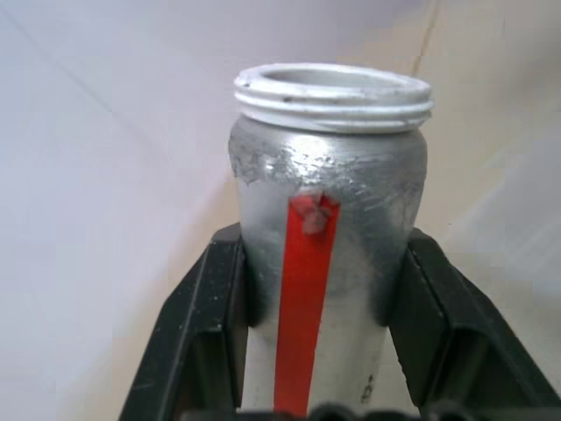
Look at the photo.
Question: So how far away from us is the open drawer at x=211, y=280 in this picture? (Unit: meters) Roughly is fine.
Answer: no open drawer visible

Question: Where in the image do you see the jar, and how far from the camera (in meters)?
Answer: x=330, y=219, 0.06 m

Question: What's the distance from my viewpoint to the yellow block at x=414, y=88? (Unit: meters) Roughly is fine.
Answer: not visible

